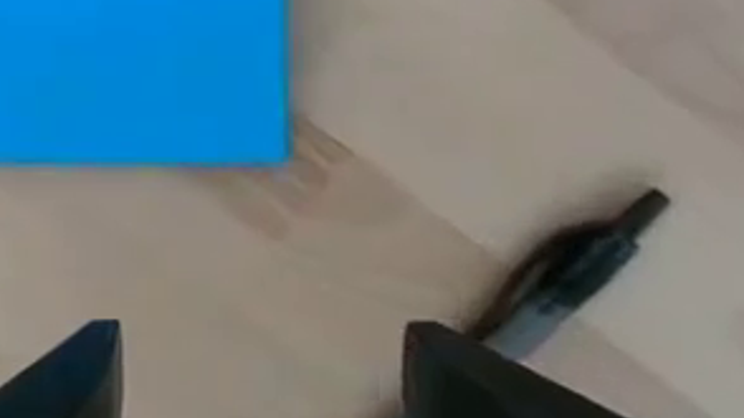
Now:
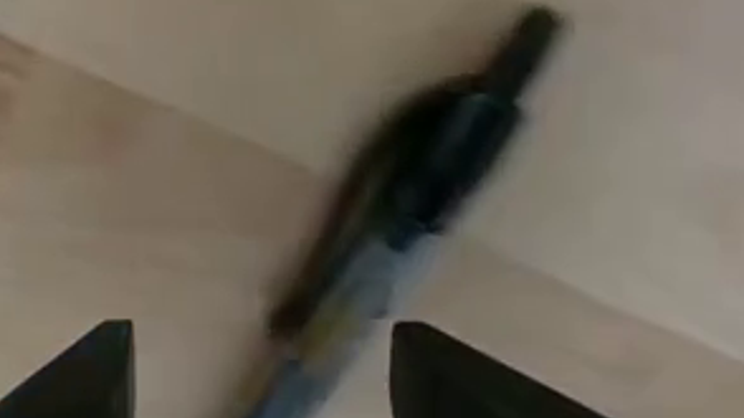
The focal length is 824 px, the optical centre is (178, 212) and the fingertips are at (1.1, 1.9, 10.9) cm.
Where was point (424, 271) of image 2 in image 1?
[551, 335]
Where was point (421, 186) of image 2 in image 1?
[560, 282]
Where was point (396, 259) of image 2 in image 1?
[539, 324]
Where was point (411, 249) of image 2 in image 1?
[548, 319]
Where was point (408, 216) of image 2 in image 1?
[550, 298]
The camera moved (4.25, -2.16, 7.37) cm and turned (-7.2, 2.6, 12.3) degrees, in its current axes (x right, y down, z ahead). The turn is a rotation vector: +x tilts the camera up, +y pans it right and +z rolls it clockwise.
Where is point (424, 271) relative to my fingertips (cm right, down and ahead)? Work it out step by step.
Same point in image 1: (551, 335)
Lens distortion: small
Corrected for the turn = (551, 335) rotated by (7.2, -2.6, -12.3) degrees = (512, 154)
Disparity in y = 154 - 271 = -117 px
Pixels from centre = 154 - 212 = -58 px
Depth = (focal length · move down - pixels from centre · move ahead) / disparity = (824 · (-2.16) - (-58) · 7.37) / (-117) = (-1779.84 - (-427.46)) / (-117) = -1352.38 / (-117) = 11.6 cm
Right of the camera = (x - centre x) · depth / focal length = (424 - 178) · 11.6 / 824 = 3.5 cm
Down from the camera = (y - centre y) · depth / focal length = (271 - 212) · 11.6 / 824 = 0.8 cm
From the fingertips = (right, down, depth) - fingertips = (3.5, 0.8, 11.6) - (1.1, 1.9, 10.9) = (2.4, -1.1, 0.7) cm
Between the fingers? maybe
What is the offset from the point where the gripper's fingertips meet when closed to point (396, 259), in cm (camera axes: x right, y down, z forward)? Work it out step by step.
Same point in image 1: (539, 324)
Lens distortion: small
Corrected for the turn = (539, 324) rotated by (7.2, -2.6, -12.3) degrees = (499, 146)
Disparity in y = 146 - 259 = -113 px
Pixels from centre = 146 - 212 = -66 px
Depth = (focal length · move down - pixels from centre · move ahead) / disparity = (824 · (-2.16) - (-66) · 7.37) / (-113) = (-1779.84 - (-486.42)) / (-113) = -1293.42 / (-113) = 11.4 cm
Right of the camera = (x - centre x) · depth / focal length = (396 - 178) · 11.4 / 824 = 3.0 cm
Down from the camera = (y - centre y) · depth / focal length = (259 - 212) · 11.4 / 824 = 0.7 cm
From the fingertips = (right, down, depth) - fingertips = (3.0, 0.7, 11.4) - (1.1, 1.9, 10.9) = (1.9, -1.2, 0.5) cm
Between the fingers? maybe
